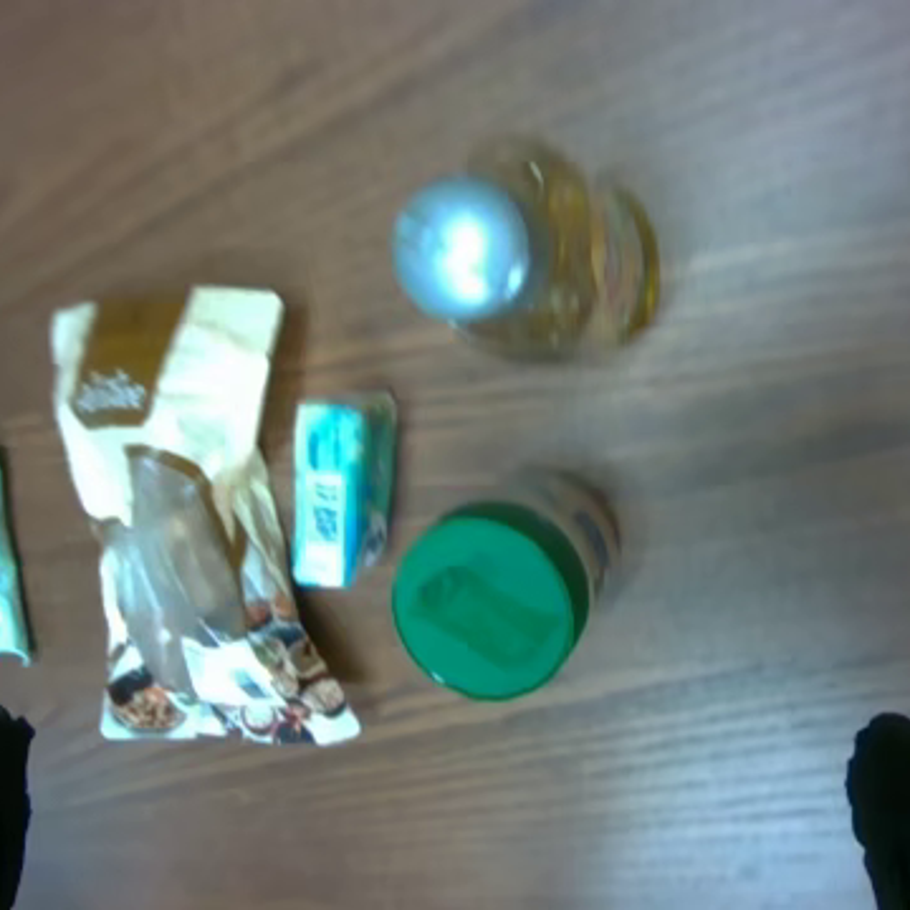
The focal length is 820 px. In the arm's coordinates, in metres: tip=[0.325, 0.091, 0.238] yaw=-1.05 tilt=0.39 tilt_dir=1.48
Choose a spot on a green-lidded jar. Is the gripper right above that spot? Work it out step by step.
Green-lidded jar: pixel (504, 570)
Spot straight below the gripper: (667, 417)
Error right in the image ≈ -0.043 m
Error up in the image ≈ -0.040 m
Image right, in the arm's axes = (cos(yaw), sin(yaw)) = (cos(-1.05), sin(-1.05)) = (0.498, -0.867)
Image up, in the arm's axes = (-sin(yaw), cos(yaw)) = (0.867, 0.498)
Move = error right × image right + error up × image up = -0.043 × (0.498, -0.867) + (-0.040) × (0.867, 0.498) = (-0.056, 0.017) m
Goal = tip + move = (0.325, 0.091) + (-0.056, 0.017) = (0.269, 0.108) m
Distance to move = √((-0.056)² + 0.017²) = 0.059 m
Lined up (within 0.02 m)? 0.059 ≥ 0.02, so no
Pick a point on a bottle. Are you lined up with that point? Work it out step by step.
Bottle: pixel (527, 248)
Spot straight below the gripper: (667, 417)
Error right in the image ≈ -0.018 m
Error up in the image ≈ 0.060 m
Image right, in the arm's axes = (cos(yaw), sin(yaw)) = (cos(-1.05), sin(-1.05)) = (0.498, -0.867)
Image up, in the arm's axes = (-sin(yaw), cos(yaw)) = (0.867, 0.498)
Move = error right × image right + error up × image up = -0.018 × (0.498, -0.867) + 0.060 × (0.867, 0.498) = (0.043, 0.045) m
Goal = tip + move = (0.325, 0.091) + (0.043, 0.045) = (0.368, 0.136) m
Distance to move = √(0.043² + 0.045²) = 0.062 m
Lined up (within 0.02 m)? 0.062 ≥ 0.02, so no
